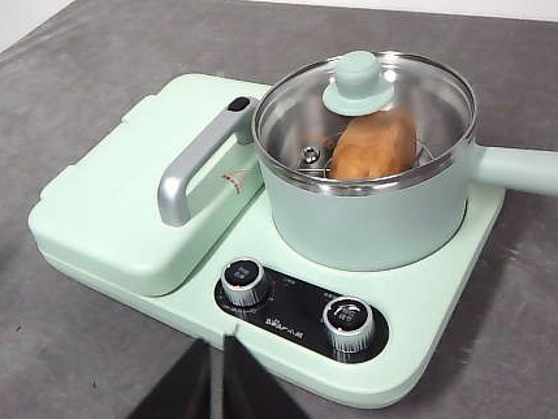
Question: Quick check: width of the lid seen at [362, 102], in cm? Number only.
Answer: 10

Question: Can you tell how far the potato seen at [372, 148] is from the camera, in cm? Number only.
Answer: 41

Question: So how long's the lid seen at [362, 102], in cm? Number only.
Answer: 15

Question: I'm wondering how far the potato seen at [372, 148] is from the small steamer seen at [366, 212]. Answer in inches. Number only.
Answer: 2

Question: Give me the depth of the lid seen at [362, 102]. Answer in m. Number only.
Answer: 0.40

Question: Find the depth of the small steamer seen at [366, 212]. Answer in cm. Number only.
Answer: 39

